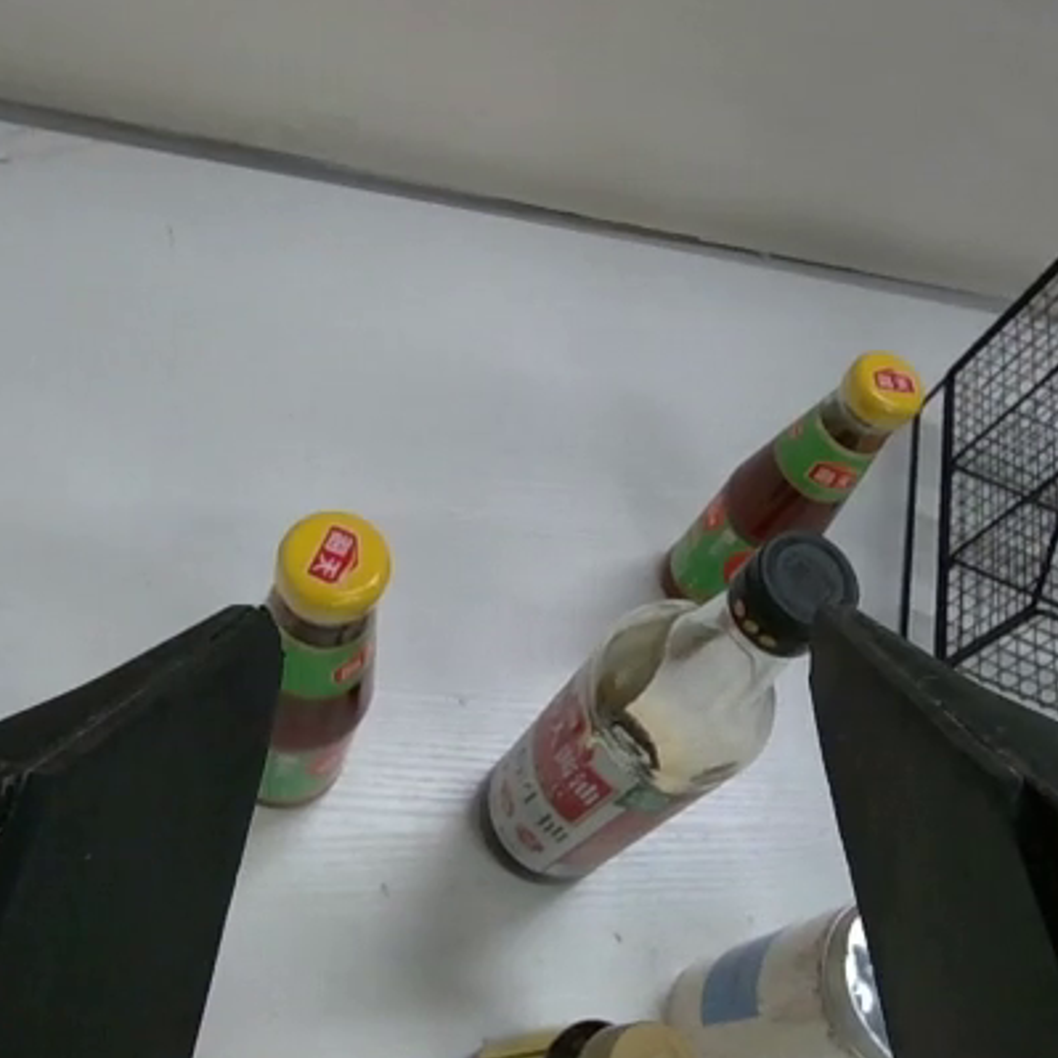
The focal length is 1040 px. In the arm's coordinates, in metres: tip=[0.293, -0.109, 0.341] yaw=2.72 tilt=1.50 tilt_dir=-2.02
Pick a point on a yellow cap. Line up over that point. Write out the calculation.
Yellow cap: at (330, 563)
Going straight down, the gripper lands at: (297, 1003)
Offset right in the picture ≈ -0.024 m, after correcting for the viewing angle (in raw pixels, the point is right of the landing spot)
Offset up in the picture ≈ 0.087 m
Picture right, in the arm's axes = (cos(yaw), sin(yaw)) = (cos(2.72), sin(2.72)) = (-0.912, 0.409)
Picture up, in the arm's axes = (-sin(yaw), cos(yaw)) = (-0.409, -0.912)
Move = offset right · picture right + offset up · picture up = -0.024 · (-0.912, 0.409) + 0.087 · (-0.409, -0.912) = (-0.014, -0.089) m
New position = tip + move = (0.293, -0.109) + (-0.014, -0.089) = (0.279, -0.198) m
Length of the move = √((-0.014)² + (-0.089)²) = 0.090 m
Already lined up (within 0.02 m)? 0.090 ≥ 0.02, so no
